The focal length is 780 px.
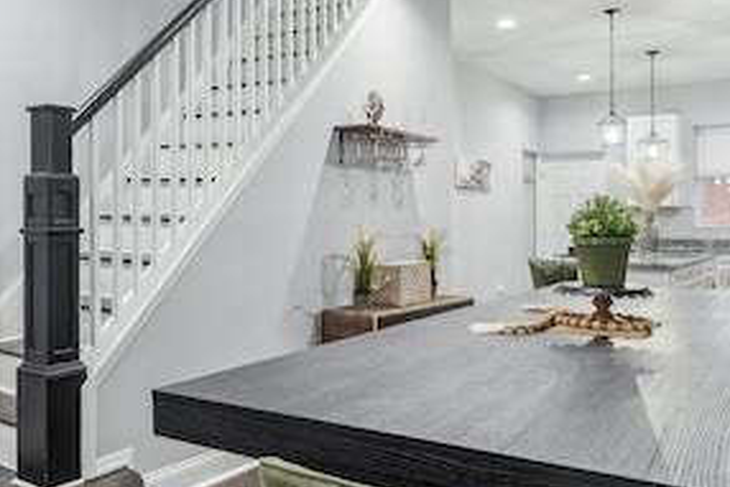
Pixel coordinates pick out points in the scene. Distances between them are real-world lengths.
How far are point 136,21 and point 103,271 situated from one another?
151 cm

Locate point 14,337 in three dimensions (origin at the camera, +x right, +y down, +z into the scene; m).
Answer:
(-1.71, 0.46, 3.62)

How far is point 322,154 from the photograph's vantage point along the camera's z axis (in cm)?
454

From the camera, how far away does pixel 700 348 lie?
2027 mm

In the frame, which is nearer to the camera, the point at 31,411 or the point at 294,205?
the point at 31,411

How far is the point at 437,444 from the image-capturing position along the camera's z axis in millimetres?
1199

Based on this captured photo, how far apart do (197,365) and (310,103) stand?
5.38 ft

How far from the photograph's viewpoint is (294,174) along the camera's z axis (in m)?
4.30

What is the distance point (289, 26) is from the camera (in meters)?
4.62

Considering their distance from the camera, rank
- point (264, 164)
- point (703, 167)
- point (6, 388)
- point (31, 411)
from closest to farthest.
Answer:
point (31, 411) → point (6, 388) → point (264, 164) → point (703, 167)

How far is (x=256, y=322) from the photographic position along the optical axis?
13.1 ft

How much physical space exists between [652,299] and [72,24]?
3041 mm

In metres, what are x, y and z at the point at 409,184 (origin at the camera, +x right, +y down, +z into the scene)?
(0.29, -0.41, 5.49)

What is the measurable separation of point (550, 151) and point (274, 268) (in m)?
6.69

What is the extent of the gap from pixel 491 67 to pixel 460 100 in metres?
0.61

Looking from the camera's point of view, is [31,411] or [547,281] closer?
[31,411]

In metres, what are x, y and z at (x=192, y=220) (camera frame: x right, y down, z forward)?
(-0.82, -0.11, 3.60)

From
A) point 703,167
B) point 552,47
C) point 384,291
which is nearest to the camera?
point 384,291

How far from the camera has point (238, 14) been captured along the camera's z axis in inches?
164

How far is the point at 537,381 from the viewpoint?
5.35 feet

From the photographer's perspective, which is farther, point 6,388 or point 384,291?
point 384,291

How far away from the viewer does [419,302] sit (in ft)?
16.4

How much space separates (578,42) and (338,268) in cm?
376
